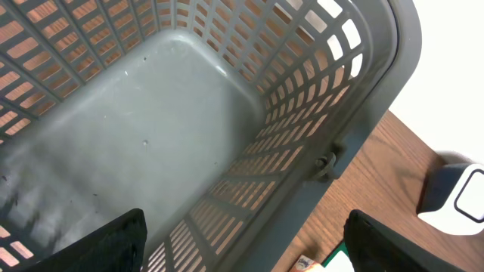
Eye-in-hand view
fingertips → the grey basket at (232, 112) (centimeters): 32.1
